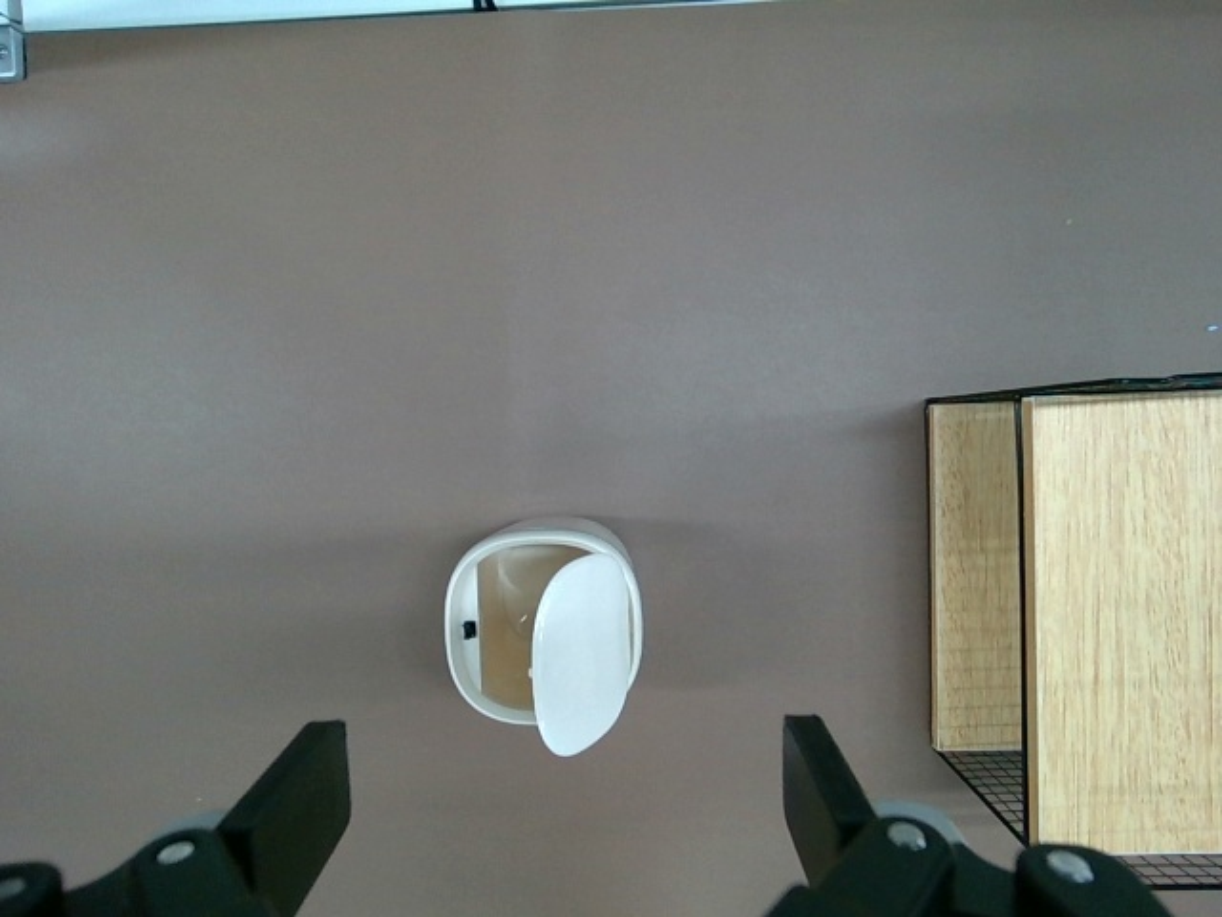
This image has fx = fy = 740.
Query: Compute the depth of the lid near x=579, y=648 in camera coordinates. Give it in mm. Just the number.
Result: 491
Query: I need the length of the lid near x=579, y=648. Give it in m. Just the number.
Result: 0.126
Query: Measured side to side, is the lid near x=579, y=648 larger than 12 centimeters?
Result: No.
